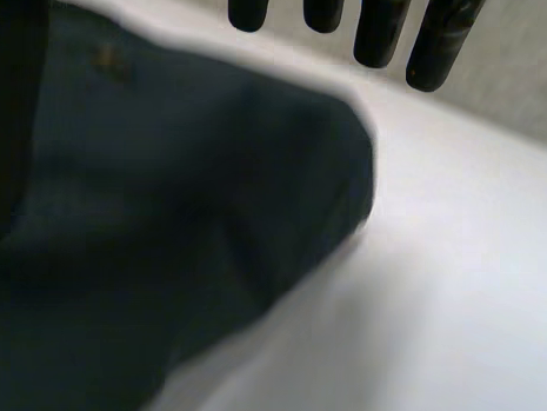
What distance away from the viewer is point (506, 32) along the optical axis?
562mm

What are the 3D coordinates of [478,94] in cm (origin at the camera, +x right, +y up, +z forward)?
(25.6, 13.9, 60.0)

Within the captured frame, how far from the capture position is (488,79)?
588 mm

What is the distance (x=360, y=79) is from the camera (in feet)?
2.119

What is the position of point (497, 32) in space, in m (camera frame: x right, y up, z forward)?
(0.265, 0.206, 0.567)

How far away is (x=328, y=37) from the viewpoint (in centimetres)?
67.9

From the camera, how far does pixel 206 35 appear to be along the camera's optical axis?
2.204ft

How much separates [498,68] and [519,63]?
2.3cm

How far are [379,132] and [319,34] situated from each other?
0.800 ft

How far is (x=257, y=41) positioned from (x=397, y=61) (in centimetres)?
20.7

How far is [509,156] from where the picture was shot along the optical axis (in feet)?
1.764

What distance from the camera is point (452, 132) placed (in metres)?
0.559

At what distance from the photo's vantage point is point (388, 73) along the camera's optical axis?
651 millimetres

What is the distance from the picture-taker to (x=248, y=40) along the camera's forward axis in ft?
2.264

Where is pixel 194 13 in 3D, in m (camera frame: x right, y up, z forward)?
(-0.130, 0.316, 0.745)

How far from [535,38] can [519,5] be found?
0.042 metres
